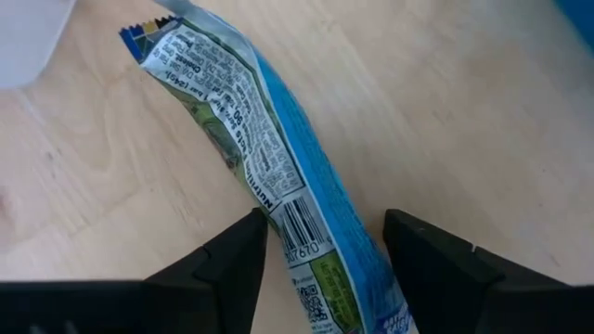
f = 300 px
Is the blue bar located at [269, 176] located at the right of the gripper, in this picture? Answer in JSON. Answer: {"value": false}
